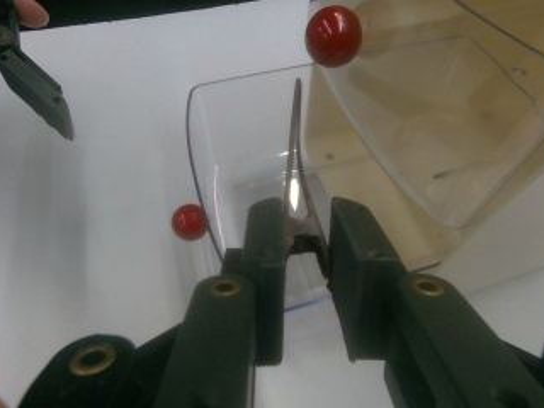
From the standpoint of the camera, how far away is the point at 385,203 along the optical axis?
0.225m

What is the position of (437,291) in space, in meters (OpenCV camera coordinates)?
(0.031, 0.016, 0.068)

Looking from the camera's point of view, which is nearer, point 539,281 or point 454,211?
point 454,211

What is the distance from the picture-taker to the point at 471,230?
0.355 ft

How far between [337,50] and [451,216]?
61 mm

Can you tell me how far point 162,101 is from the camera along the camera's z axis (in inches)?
11.72

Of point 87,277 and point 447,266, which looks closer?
point 447,266

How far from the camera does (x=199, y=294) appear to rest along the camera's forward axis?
0.068 meters

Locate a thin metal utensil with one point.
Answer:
[293,160]

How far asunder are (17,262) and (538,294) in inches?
12.07

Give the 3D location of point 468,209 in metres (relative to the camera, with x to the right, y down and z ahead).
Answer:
(0.056, 0.002, 0.105)

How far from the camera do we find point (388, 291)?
0.074 m

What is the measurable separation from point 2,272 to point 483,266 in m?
0.256

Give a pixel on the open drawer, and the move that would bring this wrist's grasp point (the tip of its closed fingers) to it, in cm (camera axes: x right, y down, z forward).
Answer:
[237,170], offset (-3.3, -2.9, 13.8)

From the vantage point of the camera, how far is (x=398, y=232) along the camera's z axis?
0.703ft

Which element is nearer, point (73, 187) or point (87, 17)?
point (73, 187)

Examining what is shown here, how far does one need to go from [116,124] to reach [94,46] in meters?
0.107

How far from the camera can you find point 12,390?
0.184 meters

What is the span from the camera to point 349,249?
8.1cm
